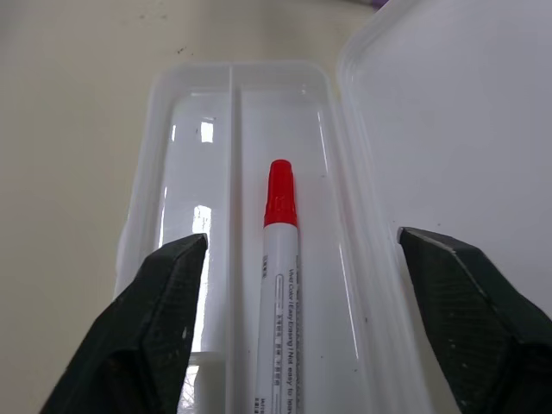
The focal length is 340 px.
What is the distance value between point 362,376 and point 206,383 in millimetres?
56

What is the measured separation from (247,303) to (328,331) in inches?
1.29

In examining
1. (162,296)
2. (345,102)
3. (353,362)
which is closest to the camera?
(162,296)

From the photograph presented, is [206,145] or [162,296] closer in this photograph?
[162,296]

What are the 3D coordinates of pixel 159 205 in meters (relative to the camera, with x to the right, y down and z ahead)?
(-0.051, -0.001, 0.155)

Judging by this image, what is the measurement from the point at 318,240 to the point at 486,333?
89mm

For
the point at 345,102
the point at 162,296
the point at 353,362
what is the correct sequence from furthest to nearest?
the point at 345,102, the point at 353,362, the point at 162,296

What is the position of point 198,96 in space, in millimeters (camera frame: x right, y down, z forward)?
(-40, -63, 190)

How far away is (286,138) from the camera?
0.580 ft

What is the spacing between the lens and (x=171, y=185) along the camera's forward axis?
16.0cm

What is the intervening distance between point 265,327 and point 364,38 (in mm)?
139

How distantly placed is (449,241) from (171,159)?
0.429 feet

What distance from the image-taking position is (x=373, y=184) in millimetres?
143

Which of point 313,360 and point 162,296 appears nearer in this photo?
point 162,296

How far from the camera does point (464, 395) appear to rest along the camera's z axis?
7.0 centimetres

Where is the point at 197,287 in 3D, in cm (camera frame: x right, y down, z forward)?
(-1.9, 2.1, 8.9)

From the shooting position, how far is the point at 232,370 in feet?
0.39

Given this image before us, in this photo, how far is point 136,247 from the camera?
14.4cm

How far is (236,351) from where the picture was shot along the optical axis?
4.85 inches

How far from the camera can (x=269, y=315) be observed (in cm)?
11.9

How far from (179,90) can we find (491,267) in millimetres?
176

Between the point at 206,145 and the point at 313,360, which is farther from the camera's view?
the point at 206,145

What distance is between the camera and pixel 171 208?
0.506ft
